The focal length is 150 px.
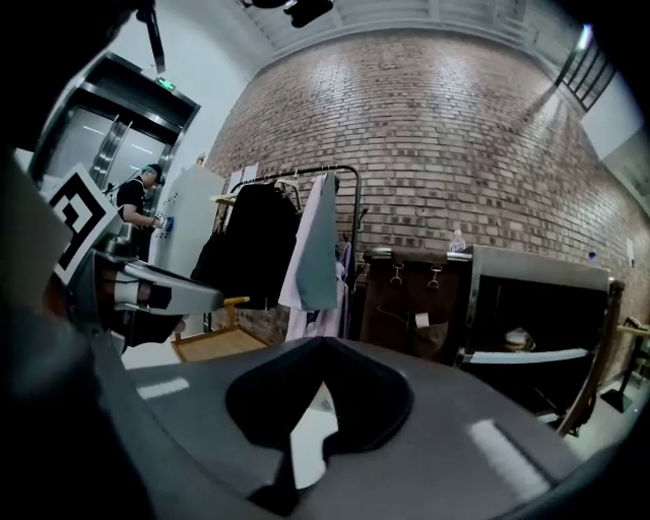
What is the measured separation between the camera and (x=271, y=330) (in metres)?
1.095

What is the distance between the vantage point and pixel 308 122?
1.166 meters

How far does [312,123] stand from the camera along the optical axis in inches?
45.07

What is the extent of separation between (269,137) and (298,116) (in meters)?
0.372

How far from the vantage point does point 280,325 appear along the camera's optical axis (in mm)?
1067

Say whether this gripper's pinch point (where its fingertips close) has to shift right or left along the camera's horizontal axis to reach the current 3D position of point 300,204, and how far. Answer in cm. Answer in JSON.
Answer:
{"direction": "left", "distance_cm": 16.3}

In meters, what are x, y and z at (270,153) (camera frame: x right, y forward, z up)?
(-0.541, 1.284, 1.009)

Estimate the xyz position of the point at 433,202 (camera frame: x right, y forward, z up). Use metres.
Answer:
(0.616, 0.752, 0.315)

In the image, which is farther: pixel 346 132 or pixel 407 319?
pixel 346 132

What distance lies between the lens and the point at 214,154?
6.012ft

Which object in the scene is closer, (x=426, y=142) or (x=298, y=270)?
(x=298, y=270)

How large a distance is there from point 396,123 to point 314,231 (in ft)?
3.725

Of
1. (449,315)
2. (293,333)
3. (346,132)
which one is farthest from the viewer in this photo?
(346,132)

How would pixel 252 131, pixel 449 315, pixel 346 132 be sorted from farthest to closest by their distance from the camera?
pixel 252 131
pixel 346 132
pixel 449 315

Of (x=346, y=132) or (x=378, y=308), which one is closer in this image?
(x=378, y=308)

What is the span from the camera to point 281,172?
1188 mm

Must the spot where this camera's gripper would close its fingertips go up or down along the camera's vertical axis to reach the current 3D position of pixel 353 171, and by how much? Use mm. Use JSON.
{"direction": "up", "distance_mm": 496}

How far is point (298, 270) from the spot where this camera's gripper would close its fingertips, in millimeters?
386

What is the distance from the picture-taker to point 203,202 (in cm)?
132.8

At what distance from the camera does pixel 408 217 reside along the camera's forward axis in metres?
0.799

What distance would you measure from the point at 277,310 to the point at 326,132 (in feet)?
4.869

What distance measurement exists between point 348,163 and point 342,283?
0.860 meters

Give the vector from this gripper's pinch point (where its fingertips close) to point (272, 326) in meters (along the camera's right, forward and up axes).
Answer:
(-0.407, 0.986, -0.484)

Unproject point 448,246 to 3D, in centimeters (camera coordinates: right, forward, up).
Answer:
(66.4, 70.4, 5.9)

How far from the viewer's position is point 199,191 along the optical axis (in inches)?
49.96

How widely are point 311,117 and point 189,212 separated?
1520 millimetres

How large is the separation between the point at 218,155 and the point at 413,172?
2.543 metres
